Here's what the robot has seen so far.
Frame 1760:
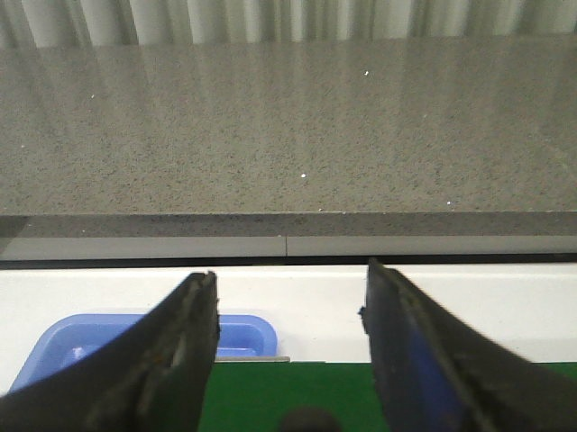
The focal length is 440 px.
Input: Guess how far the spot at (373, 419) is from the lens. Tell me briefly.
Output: Roughly 36.7 cm.
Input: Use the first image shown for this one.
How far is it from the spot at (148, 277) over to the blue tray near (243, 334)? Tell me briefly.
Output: ~17.2 cm
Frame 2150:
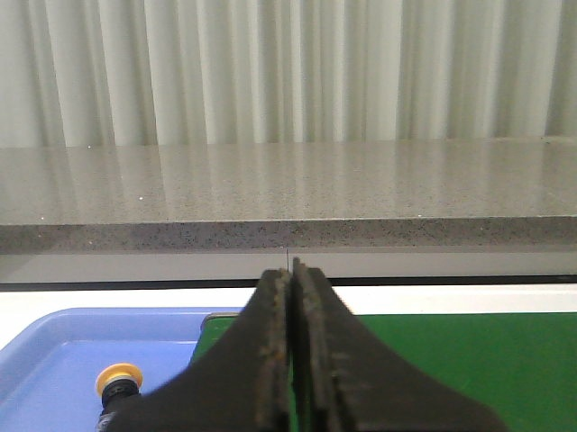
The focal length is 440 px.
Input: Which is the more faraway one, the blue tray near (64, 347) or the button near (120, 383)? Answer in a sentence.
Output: The blue tray sits farther back.
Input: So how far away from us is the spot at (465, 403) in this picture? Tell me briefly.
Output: 6.1 cm from the camera.
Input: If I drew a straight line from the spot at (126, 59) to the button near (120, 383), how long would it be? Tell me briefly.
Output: roughly 93.4 cm
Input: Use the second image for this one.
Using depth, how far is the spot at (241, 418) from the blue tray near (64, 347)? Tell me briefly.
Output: Close to 49.8 cm.
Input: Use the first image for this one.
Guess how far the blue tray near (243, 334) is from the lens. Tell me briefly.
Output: Close to 49.9 cm.
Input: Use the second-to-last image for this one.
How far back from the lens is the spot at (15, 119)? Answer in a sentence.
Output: The spot at (15, 119) sits about 77.1 cm away.
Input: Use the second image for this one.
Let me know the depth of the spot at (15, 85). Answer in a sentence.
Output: It's roughly 113.2 cm from the lens.
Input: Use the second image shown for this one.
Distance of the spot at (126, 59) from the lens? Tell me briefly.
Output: Depth: 111.0 cm.
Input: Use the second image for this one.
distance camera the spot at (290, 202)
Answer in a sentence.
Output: That's 64.2 cm.
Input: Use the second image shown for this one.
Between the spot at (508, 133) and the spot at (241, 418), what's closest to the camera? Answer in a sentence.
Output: The nearer one is the spot at (241, 418).
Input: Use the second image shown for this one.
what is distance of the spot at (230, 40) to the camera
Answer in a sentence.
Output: The depth is 108.7 cm.
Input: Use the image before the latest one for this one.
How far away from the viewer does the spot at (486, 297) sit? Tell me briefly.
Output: Around 54.3 cm.
